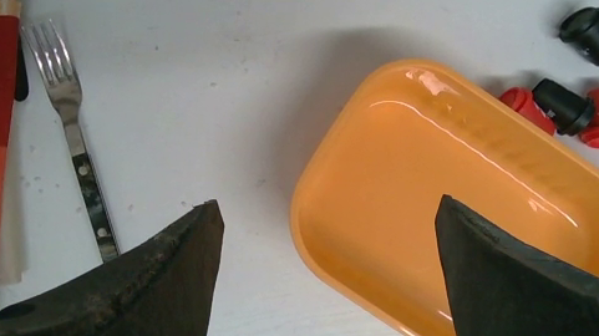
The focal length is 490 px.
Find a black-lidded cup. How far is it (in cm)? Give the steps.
Position in the image: (570, 110)
Edge pixels: (533, 97), (589, 122)
Span in pixels = √((589 − 533)² + (122 − 97)²) = 61 px
Actual span ≈ 4.5 cm
Depth = focal length × actual span / span in pixels = 490 × 4.5 / 61 = 36.1 cm
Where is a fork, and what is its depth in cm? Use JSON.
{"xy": [41, 37], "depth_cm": 36.3}
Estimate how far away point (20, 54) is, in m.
0.356
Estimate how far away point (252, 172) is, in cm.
37.1
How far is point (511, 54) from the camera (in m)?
0.403
